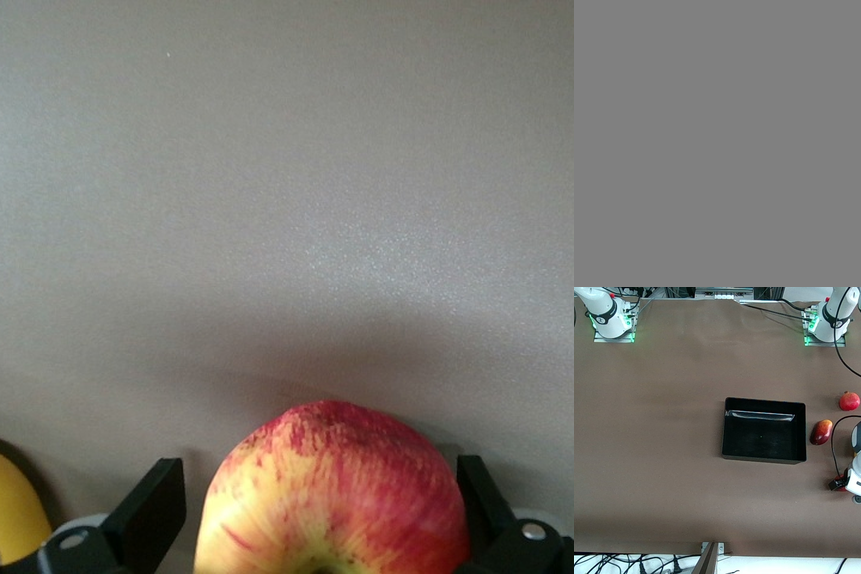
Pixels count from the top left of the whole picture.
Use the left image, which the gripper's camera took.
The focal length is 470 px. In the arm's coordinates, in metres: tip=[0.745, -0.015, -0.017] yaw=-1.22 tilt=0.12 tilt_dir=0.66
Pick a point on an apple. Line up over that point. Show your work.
Apple: at (330, 498)
Spot straight below the gripper: (322, 467)
Error right in the image ≈ 0.008 m
Error up in the image ≈ 0.014 m (as if seen from straight overhead; perspective puts the point's pixel below the landing spot)
Image right, in the arm's axes = (cos(yaw), sin(yaw)) = (cos(-1.22), sin(-1.22)) = (0.344, -0.939)
Image up, in the arm's axes = (-sin(yaw), cos(yaw)) = (0.939, 0.344)
Move = error right × image right + error up × image up = 0.008 × (0.344, -0.939) + 0.014 × (0.939, 0.344) = (0.016, -0.003) m
Goal = tip + move = (0.745, -0.015) + (0.016, -0.003) = (0.761, -0.018) m
Distance to move = √(0.016² + (-0.003)²) = 0.016 m
Already lined up (within 0.02 m)? 0.016 < 0.02, so yes
